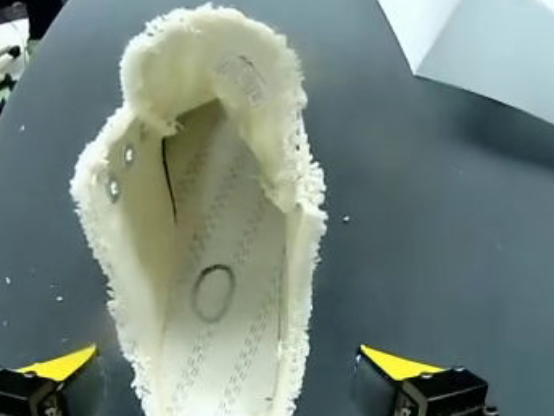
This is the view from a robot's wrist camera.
What depth would a depth sensor at the camera report for the shoe located at (x=206, y=289) (centimeters)?
Approx. 18 cm
Is the point at (x=405, y=4) nearer to the camera than the point at (x=496, y=286), or the other way round?
The point at (x=496, y=286)
what is distance of the point at (x=232, y=411) to the camera
In centimeters, please.
Approx. 15 cm
In this photo, does the point at (x=136, y=210) lie less than 20 cm from the point the shot was taken from? (Y/N)
Y
Camera-to-point at (x=184, y=265) range (centimeters)?
Approx. 18 cm
